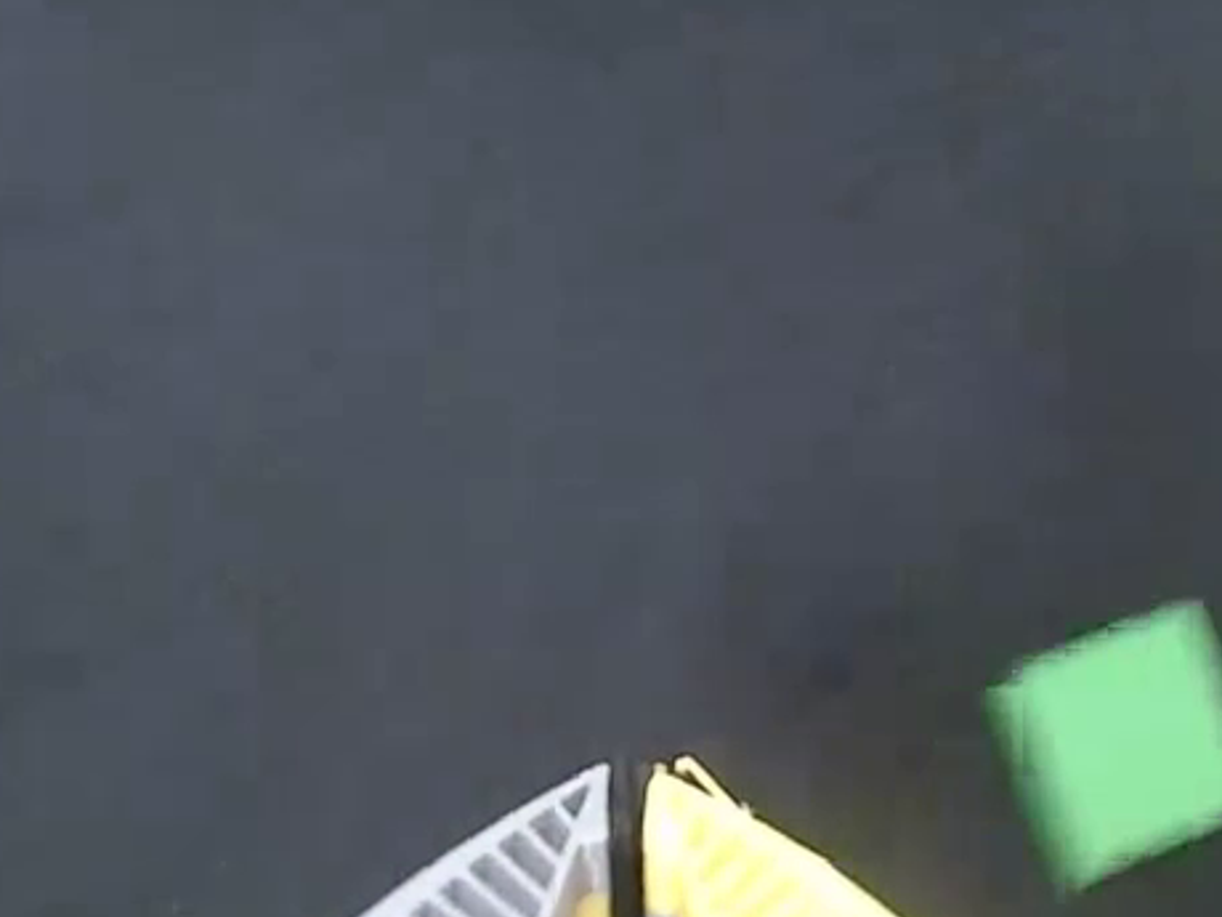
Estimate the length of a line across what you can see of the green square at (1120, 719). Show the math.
Actual size ≈ 3.7 cm
Edges: (1086, 638), (1174, 847)
Size in pixels = sqrt((1174 - 1086)^2 + (847 - 638)^2) = 227 px
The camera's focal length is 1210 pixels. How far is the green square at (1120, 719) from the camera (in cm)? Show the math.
Distance from the camera = focal length * actual size / size in pixels = 1210 * 3.7 / 227 = 19.7 cm
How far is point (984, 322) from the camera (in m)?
0.193
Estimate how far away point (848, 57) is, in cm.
18.9
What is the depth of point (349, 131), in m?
0.176
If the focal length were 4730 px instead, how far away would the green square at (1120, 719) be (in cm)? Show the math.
Distance from the camera = focal length * actual size / size in pixels = 4730 * 3.7 / 227 = 77.1 cm
